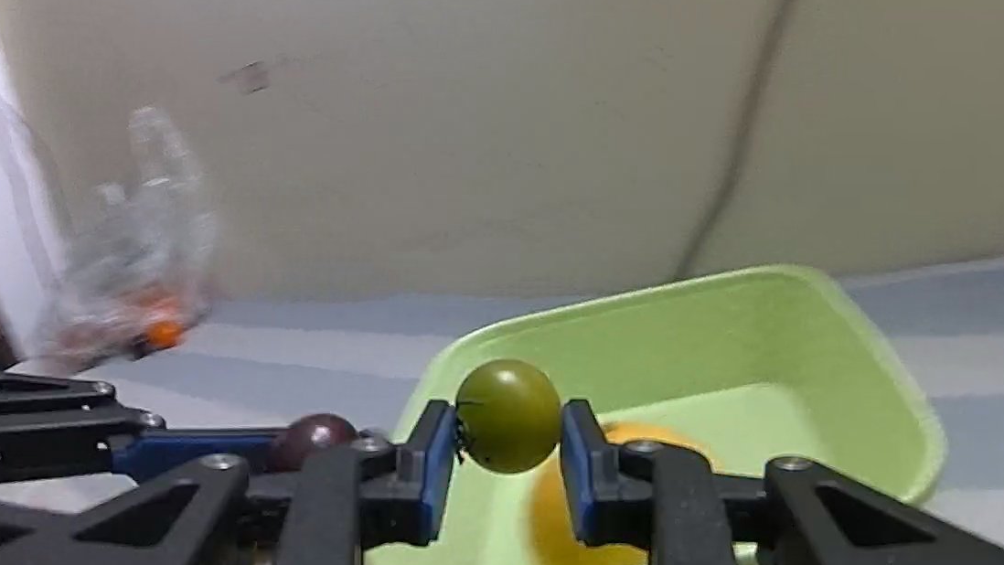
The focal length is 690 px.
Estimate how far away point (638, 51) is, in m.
0.420
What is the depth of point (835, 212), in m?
0.403
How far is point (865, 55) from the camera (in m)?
0.354
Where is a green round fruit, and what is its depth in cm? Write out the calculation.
Position in the image: (508, 414)
Opposite edges: (508, 359), (508, 474)
Size in pixels = 474 − 359 = 115 px
True size ≈ 2.4 cm
Distance = focal length × true size ÷ size in pixels = 690 × 2.4 ÷ 115 = 14.4 cm
